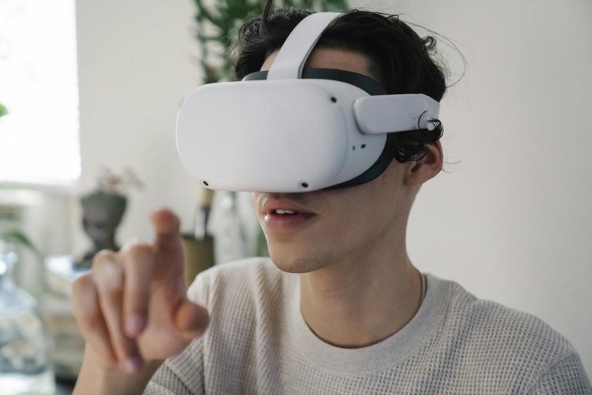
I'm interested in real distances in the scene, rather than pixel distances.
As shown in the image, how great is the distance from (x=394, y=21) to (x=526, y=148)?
0.38 meters

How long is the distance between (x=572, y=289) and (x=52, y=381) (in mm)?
1103

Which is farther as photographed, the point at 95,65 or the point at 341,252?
the point at 95,65

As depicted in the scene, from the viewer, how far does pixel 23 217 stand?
2.02m

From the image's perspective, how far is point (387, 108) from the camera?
76cm

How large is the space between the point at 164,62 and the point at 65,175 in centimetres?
59

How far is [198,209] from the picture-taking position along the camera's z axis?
1.90 metres

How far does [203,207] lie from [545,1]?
3.46 feet

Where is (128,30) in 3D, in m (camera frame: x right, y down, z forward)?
(-0.61, -0.61, 2.08)

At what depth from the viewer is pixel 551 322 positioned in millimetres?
1087

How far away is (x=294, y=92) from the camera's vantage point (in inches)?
26.5

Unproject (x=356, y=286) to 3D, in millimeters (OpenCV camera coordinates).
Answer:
(93, 137, 884)

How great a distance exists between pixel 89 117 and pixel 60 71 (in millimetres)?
196

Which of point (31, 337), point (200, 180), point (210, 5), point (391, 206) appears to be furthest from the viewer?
point (210, 5)

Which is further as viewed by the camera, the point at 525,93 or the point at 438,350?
the point at 525,93

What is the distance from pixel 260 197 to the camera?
0.83 m

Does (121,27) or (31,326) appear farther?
(121,27)

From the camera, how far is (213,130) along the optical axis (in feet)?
2.29

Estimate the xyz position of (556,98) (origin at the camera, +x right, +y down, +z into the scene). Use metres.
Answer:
(0.47, -0.18, 1.04)

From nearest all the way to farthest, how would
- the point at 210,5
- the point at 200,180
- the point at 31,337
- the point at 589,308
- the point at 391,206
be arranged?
the point at 200,180 → the point at 391,206 → the point at 589,308 → the point at 31,337 → the point at 210,5

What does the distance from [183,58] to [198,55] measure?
8cm

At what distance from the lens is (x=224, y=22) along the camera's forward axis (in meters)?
1.49

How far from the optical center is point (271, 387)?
2.98ft
